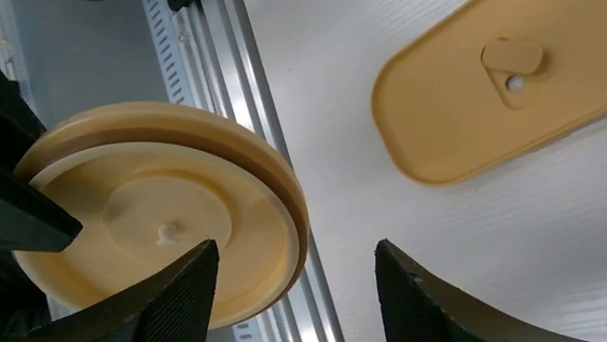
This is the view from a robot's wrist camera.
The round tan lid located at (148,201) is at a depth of 15.4 cm.
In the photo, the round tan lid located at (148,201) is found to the left of the gripper.
